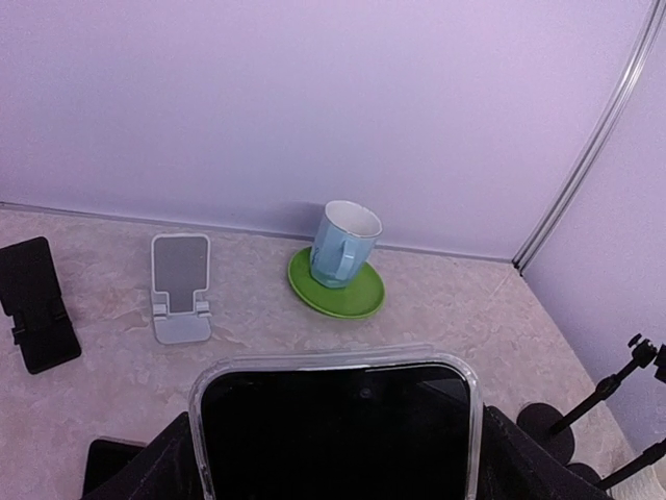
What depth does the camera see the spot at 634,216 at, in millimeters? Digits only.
581

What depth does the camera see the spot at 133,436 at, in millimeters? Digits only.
286

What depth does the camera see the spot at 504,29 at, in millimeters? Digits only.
473

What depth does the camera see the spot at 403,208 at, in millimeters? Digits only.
670

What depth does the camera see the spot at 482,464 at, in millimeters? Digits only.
65

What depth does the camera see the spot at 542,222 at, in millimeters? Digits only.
791

